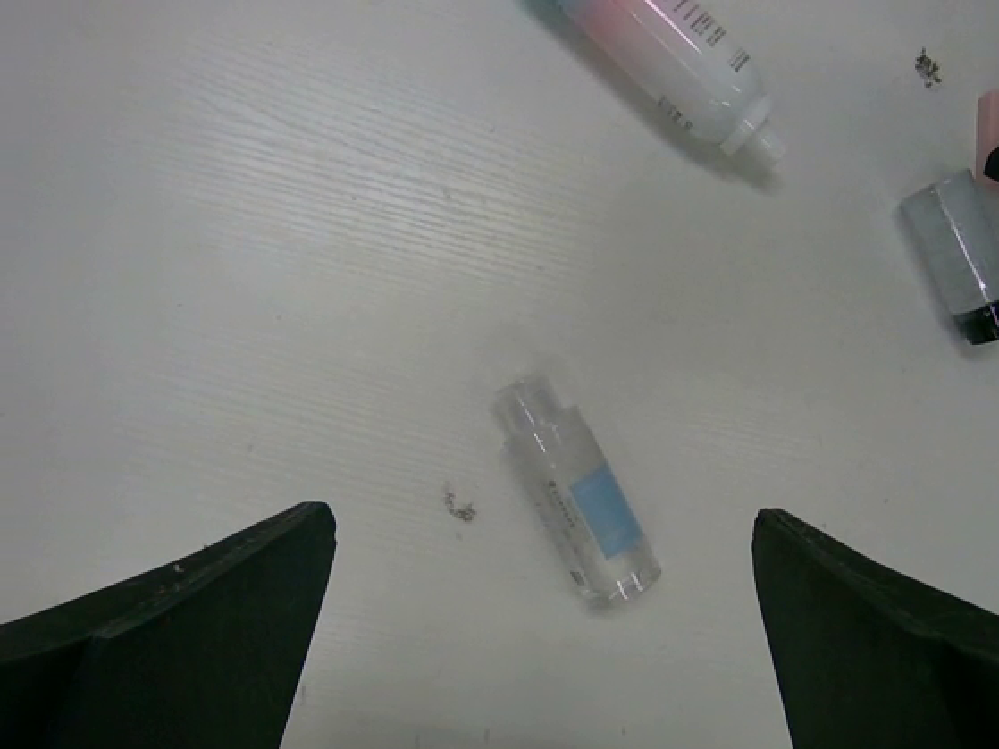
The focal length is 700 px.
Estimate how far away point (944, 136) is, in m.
0.392
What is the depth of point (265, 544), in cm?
11.8
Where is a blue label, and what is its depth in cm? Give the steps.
Position in the image: (597, 492)
Opposite edges: (588, 476), (626, 549)
Apparent span = sqrt((626 - 588)^2 + (549 - 476)^2) = 82 px
Real span ≈ 3.9 cm
Distance = focal length * real span / apparent span = 700 * 3.9 / 82 = 33.3 cm
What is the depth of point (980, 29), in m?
0.394
